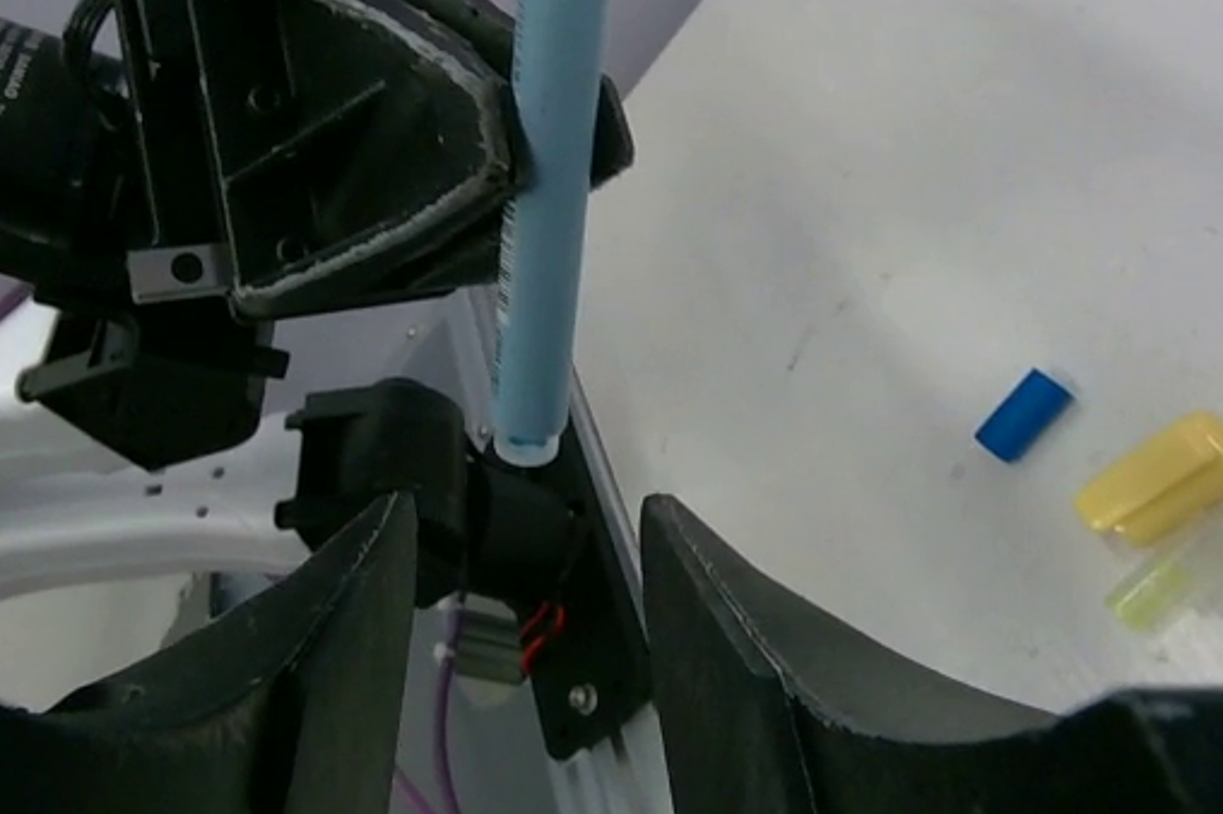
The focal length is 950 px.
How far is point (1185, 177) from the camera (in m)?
0.305
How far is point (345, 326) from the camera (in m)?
0.748
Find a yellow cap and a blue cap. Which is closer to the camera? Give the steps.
Yellow cap: at (1197, 463), depth ≈ 25.8 cm
Blue cap: at (1036, 403), depth ≈ 31.0 cm
Depths: 25.8 < 31.0
Answer: yellow cap
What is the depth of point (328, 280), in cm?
15.9
